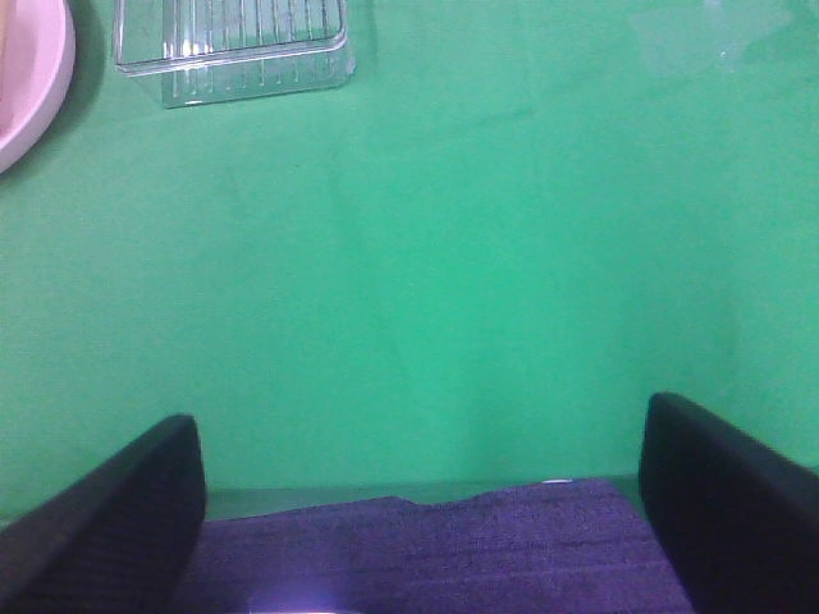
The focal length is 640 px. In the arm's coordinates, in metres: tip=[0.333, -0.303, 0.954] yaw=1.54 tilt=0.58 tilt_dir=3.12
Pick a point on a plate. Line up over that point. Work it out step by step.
Plate: at (39, 58)
Going straight down, the gripper lands at: (401, 432)
Error right in the image ≈ -0.231 m
Error up in the image ≈ 0.233 m
Image right, in the arm's axes = (cos(yaw), sin(yaw)) = (cos(1.54), sin(1.54)) = (0.031, 1.000)
Image up, in the arm's axes = (-sin(yaw), cos(yaw)) = (-1.000, 0.031)
Move = error right · image right + error up · image up = -0.231 · (0.031, 1.000) + 0.233 · (-1.000, 0.031) = (-0.240, -0.224) m
Target = tip + move = (0.333, -0.303) + (-0.240, -0.224) = (0.093, -0.527) m
Distance to move = √((-0.240)² + (-0.224)²) = 0.328 m
Lined up already (within 0.02 m)? 0.328 ≥ 0.02, so no
